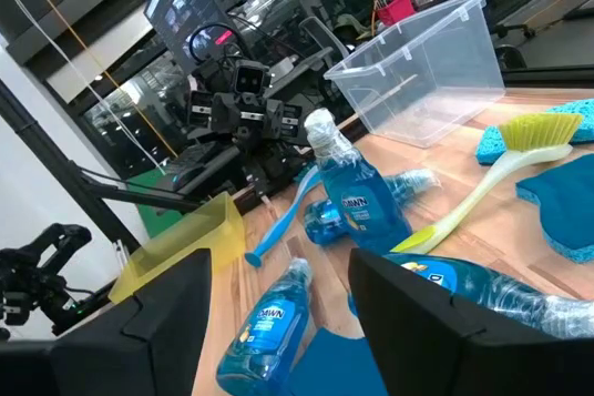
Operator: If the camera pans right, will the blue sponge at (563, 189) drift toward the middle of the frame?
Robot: yes
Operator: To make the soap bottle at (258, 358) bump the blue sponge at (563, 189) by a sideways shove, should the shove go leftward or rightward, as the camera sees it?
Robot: rightward
